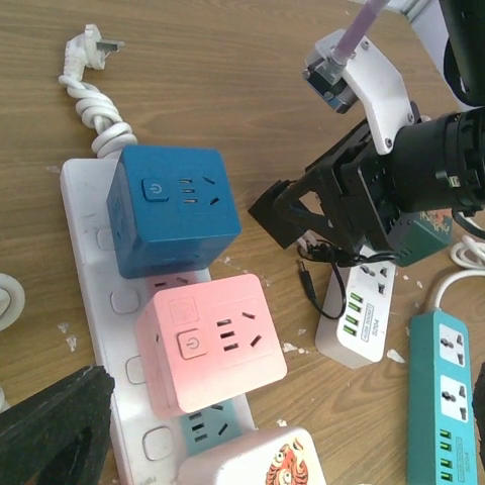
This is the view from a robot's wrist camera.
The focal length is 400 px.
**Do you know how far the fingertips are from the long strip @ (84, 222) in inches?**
8.0

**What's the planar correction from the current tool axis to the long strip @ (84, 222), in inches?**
5.1 to the left / 0.8 down

